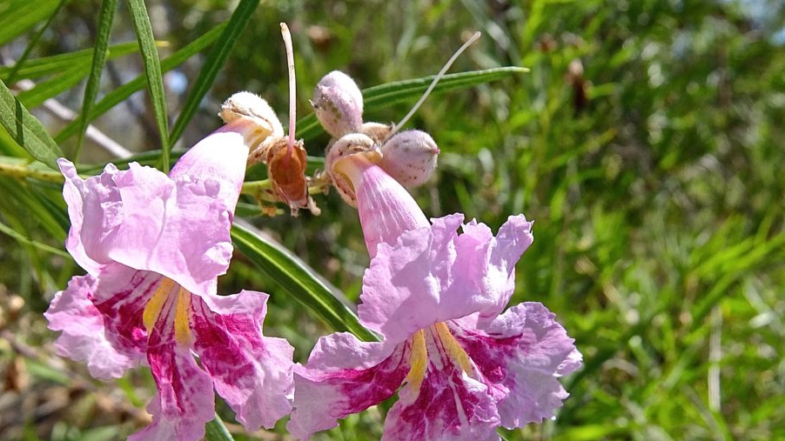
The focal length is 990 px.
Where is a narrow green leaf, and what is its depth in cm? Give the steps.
Position in the image: (412, 93)
Edges: (298, 124), (526, 68)
Apparent span = √((526 - 298)² + (124 - 68)²) = 235 px
Actual span ≈ 3.1 cm
Distance = focal length · actual span / apparent span = 990 · 3.1 / 235 = 13.1 cm
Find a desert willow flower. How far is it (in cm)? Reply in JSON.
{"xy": [171, 290], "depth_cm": 11.7}
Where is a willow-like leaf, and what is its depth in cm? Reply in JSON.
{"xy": [98, 56], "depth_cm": 12.0}
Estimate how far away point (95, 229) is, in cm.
10.5
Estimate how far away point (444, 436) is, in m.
0.116
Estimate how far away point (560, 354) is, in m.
0.122
